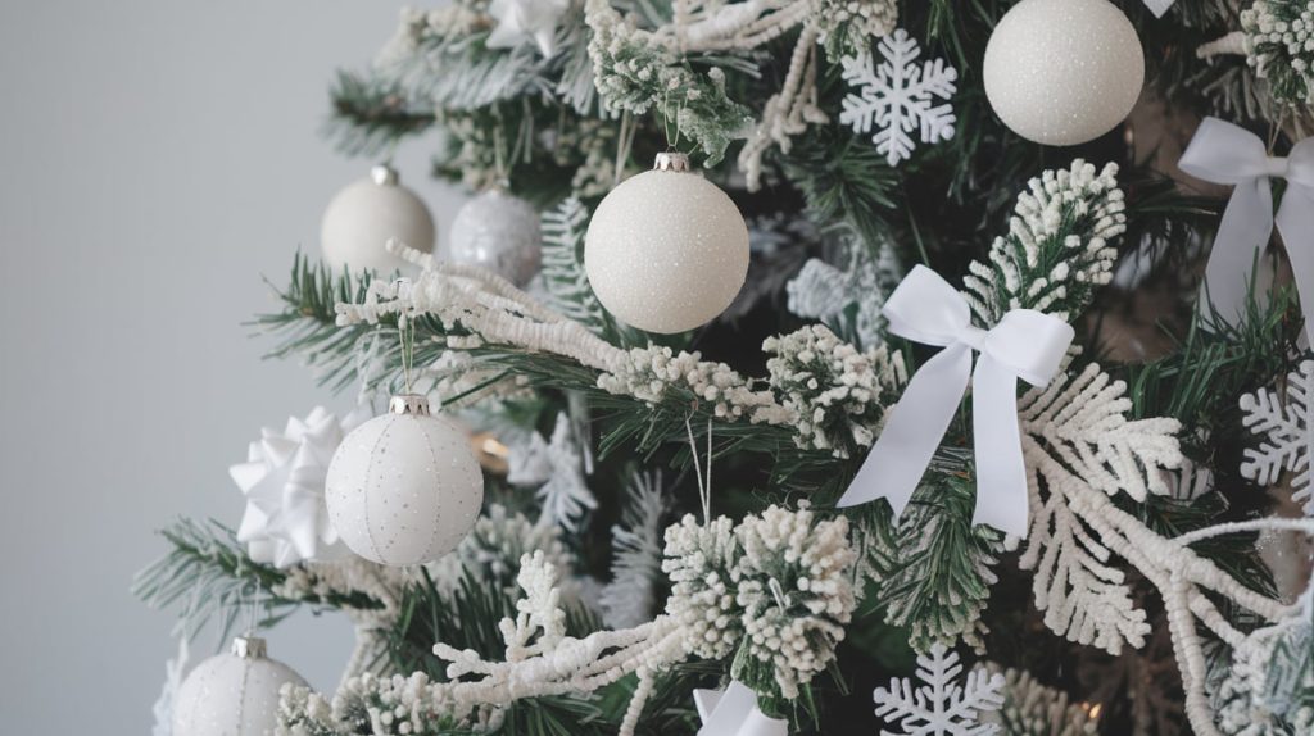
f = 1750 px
Distance from the white ribbon bow at pixel (946, 389) to the white glitter bauble at pixel (666, 249)?
Approx. 15.5 cm
If you stretched a string from pixel (302, 498) straight to the white snowflake ornament at pixel (898, 98), how long would it be?
Approx. 38.8 cm
Which one's further back, pixel (213, 558) or the white glitter bauble at pixel (666, 249)?
Pixel (213, 558)
What is the Euclidean distance between pixel (653, 275) and pixel (774, 305)?
Approx. 34.9 cm
Is pixel (774, 305) further away from the camera than the white snowflake ornament at pixel (898, 98)? Reply YES or NO.
YES
distance from camera to the white ribbon bow at pixel (946, 389)?
Approx. 86.0 cm
More than 50 cm between the camera and pixel (653, 275)? Reply YES or NO.
YES
Camera-to-pixel (302, 498) range?
Approx. 96.1 cm
